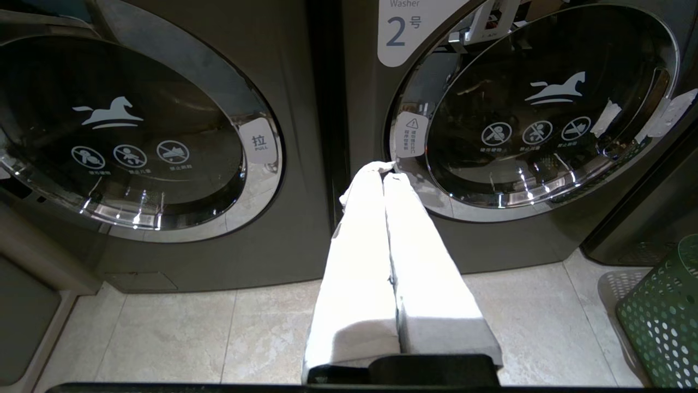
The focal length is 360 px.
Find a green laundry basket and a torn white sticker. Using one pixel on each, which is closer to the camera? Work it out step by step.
Green laundry basket: pixel (657, 309), depth ≈ 81.9 cm
Torn white sticker: pixel (413, 123), depth ≈ 60.9 cm
Comparison: 60.9 < 81.9
Closer: torn white sticker
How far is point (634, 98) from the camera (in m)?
0.612
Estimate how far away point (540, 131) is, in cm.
64.9
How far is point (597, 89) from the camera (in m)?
0.592
